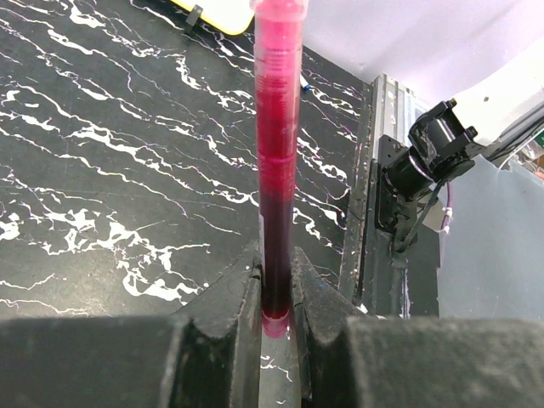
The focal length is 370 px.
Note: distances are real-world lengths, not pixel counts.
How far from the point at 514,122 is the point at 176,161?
40.0cm

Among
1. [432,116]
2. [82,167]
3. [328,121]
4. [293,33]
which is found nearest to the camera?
[293,33]

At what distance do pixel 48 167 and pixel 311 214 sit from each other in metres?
0.289

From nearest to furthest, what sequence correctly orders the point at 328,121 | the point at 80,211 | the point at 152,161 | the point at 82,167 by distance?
the point at 80,211
the point at 82,167
the point at 152,161
the point at 328,121

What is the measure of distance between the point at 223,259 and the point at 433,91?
0.607m

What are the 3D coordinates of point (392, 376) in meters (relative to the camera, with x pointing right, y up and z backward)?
(0.010, -0.015, -0.030)

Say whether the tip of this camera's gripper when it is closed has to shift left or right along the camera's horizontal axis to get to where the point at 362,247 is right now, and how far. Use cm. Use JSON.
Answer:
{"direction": "right", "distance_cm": 11.6}

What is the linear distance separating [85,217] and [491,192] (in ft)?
2.298

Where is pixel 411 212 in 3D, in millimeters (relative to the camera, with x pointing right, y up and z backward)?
(207, -13, -538)

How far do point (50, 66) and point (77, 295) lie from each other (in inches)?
10.44

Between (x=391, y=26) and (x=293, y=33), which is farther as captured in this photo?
(x=391, y=26)

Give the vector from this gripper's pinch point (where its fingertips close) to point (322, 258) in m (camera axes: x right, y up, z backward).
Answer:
(0.059, -0.046, -0.286)

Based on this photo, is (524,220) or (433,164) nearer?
(433,164)

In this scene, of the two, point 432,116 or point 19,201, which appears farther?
point 432,116

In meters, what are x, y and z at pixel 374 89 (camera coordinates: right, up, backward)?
(0.203, 0.226, -0.722)

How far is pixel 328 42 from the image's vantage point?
0.708 meters

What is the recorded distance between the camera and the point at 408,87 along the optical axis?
754 mm

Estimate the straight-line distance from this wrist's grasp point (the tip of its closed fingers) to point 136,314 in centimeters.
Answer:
21.7

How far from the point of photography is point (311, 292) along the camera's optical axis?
0.092 meters

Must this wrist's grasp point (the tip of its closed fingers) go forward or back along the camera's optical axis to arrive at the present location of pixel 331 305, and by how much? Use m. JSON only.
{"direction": "back", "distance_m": 0.065}

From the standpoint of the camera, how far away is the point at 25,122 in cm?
36.4

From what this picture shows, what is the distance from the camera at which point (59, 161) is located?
358mm

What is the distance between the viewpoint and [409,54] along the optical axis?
2.307 feet

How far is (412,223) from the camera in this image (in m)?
0.528

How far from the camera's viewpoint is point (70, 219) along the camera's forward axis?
333 millimetres

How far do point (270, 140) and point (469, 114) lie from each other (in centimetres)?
44.3

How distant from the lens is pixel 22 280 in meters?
0.293
